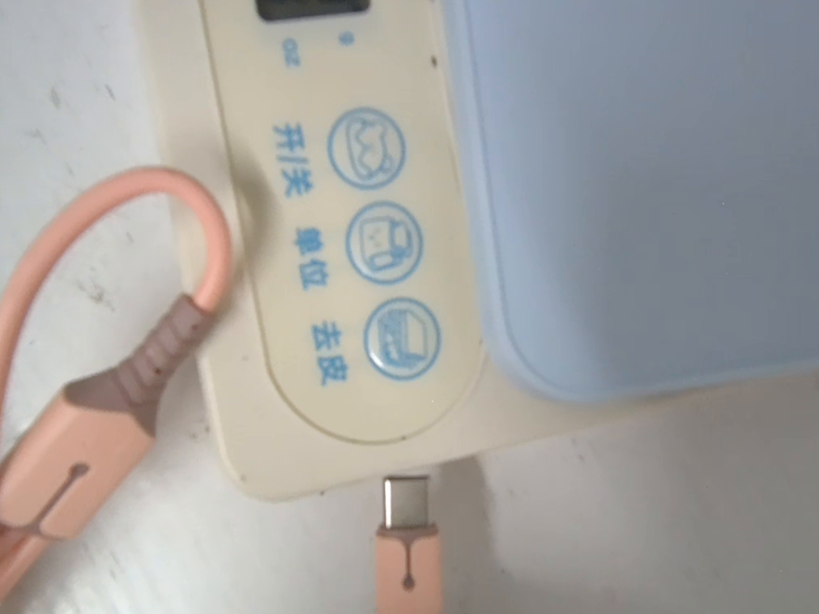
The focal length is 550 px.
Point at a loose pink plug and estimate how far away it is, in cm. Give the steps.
Position in the image: (94, 441)
Edge pixels: (13, 528), (203, 306)
Apparent size = sqrt((203 - 13)^2 + (528 - 306)^2) = 292 px
True size: about 4.1 cm
Depth = focal length * true size / apparent size = 550 * 4.1 / 292 = 7.7 cm
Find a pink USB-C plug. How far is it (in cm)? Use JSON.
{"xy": [407, 542], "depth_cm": 8.5}
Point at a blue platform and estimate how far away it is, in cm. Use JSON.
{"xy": [803, 121], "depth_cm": 8.7}
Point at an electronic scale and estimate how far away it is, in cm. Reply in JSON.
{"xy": [363, 248], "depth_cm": 8.9}
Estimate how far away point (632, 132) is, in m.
0.083
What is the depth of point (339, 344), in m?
0.088
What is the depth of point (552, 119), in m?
0.081
